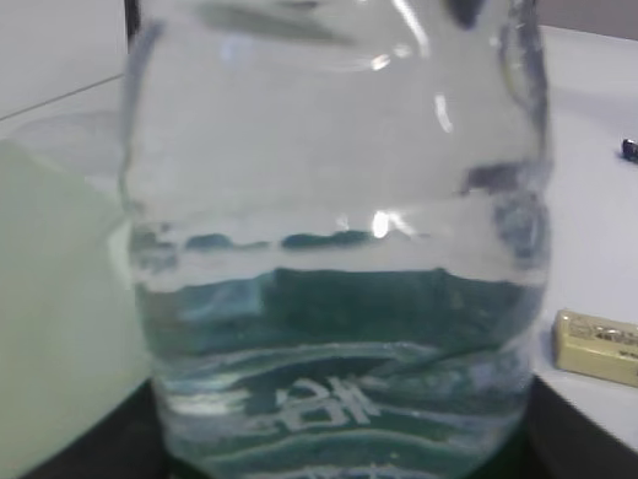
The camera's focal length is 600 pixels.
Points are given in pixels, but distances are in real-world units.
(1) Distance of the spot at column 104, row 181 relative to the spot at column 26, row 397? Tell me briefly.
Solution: 6.5 inches
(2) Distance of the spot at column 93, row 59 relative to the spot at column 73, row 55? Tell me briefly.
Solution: 0.7 inches
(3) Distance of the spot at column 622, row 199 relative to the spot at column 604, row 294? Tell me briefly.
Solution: 4.3 inches
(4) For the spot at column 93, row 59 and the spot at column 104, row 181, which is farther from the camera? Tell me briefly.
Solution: the spot at column 93, row 59
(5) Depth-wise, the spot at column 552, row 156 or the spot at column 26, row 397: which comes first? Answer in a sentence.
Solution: That's the spot at column 26, row 397.
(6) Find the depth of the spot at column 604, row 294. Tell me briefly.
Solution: Close to 10.9 inches.
